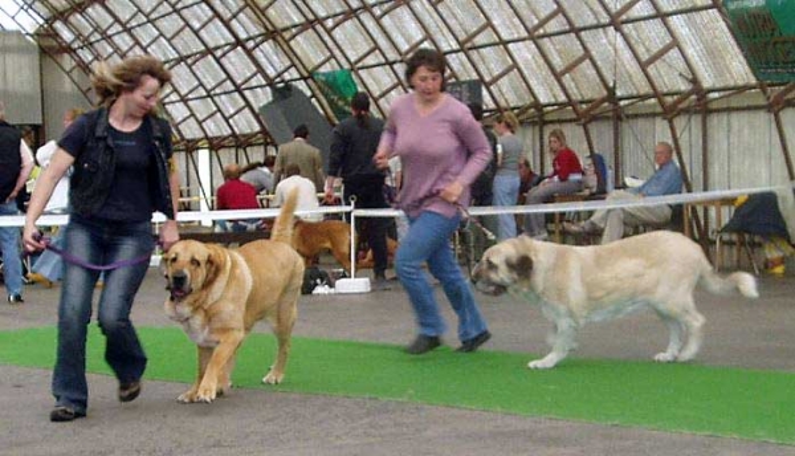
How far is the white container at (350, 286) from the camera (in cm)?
1599.2
